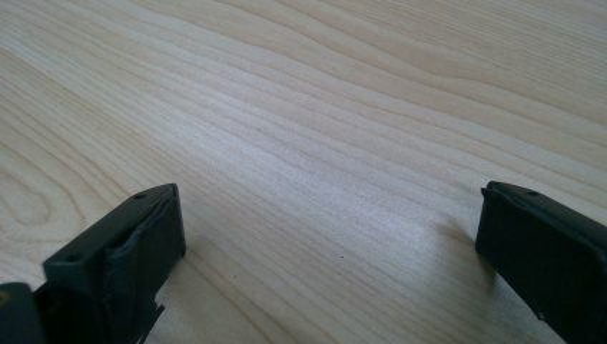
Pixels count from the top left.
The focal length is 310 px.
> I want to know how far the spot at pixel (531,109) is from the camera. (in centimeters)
Close to 12.0cm.
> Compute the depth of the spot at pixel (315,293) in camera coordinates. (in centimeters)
8.9cm, roughly.
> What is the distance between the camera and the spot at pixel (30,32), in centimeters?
Looks like 13.5cm.
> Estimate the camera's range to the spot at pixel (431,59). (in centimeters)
Its depth is about 13.1cm.
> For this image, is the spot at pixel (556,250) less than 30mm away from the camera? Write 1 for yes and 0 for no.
0
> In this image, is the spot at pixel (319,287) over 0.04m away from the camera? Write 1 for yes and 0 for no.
1
